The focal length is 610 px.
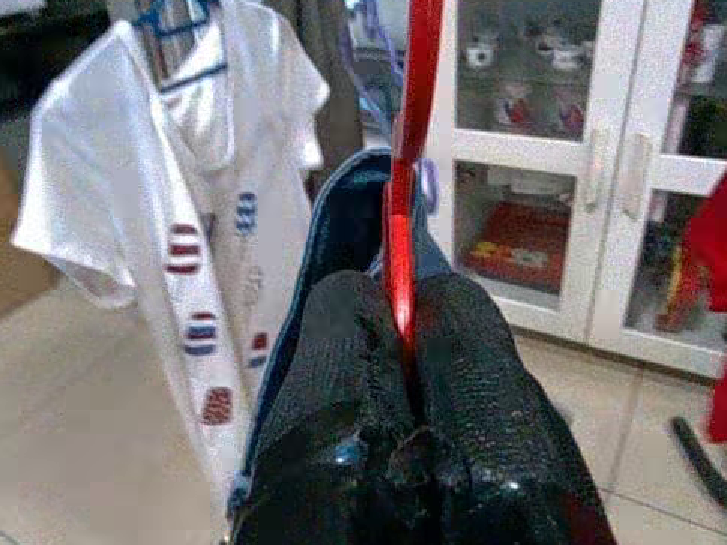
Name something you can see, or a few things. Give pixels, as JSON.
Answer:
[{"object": "red hanger", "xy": [409, 131]}]

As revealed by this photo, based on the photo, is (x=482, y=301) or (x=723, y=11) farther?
(x=723, y=11)

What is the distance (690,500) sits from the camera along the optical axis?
994 mm

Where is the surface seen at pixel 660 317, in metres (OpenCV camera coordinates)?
(0.582, 0.088, 1.194)

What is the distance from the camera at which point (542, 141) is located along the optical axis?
1072 mm

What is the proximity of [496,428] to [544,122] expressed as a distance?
45.15 inches

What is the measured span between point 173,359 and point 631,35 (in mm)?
818

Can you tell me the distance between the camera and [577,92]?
3.509 ft

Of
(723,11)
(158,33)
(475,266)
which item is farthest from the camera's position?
(475,266)

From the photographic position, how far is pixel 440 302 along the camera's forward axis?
0.083 meters

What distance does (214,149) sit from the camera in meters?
0.615

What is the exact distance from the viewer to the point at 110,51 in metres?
0.511

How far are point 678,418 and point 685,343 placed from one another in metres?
0.148

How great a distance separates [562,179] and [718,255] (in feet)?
2.057

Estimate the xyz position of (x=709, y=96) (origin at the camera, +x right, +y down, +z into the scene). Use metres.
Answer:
(0.546, -0.278, 0.951)

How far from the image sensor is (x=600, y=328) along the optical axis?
3.978 feet

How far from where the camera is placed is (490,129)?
118.0cm

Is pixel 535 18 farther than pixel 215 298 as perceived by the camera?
Yes
